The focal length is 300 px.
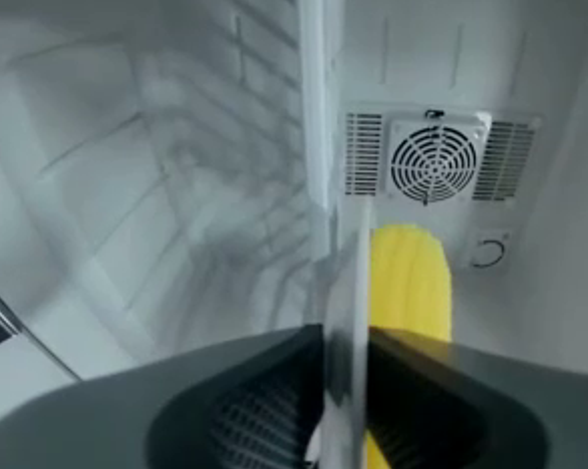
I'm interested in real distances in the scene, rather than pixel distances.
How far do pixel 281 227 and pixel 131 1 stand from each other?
255 millimetres

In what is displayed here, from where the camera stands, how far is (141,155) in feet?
0.779

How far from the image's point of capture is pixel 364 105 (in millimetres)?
231

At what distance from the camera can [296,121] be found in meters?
0.252

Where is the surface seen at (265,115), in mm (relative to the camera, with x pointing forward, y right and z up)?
(254, -27, 104)

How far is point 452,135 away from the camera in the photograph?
0.732 feet

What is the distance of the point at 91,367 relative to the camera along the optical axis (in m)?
0.205

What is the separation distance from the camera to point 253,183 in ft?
1.007

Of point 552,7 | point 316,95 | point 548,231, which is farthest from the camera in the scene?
point 548,231

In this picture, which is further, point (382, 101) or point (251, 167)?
point (251, 167)

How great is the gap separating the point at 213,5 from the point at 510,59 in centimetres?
24.4

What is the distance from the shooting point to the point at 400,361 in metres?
0.086

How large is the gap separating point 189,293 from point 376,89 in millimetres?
283

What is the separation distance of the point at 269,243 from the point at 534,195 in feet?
0.980

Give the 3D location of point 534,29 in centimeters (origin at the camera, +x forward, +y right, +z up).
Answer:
(15.3, 18.4, 15.6)

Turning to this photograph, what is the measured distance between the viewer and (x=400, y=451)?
3.41 inches

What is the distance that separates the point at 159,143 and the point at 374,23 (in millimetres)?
208

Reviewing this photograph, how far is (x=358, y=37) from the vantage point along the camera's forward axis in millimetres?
195

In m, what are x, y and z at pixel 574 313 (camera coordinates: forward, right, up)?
(0.206, 0.249, -0.085)

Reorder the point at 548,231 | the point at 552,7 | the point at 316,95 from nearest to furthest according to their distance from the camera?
the point at 316,95 → the point at 552,7 → the point at 548,231

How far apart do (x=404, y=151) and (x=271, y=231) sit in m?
0.173

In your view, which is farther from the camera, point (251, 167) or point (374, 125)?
point (251, 167)
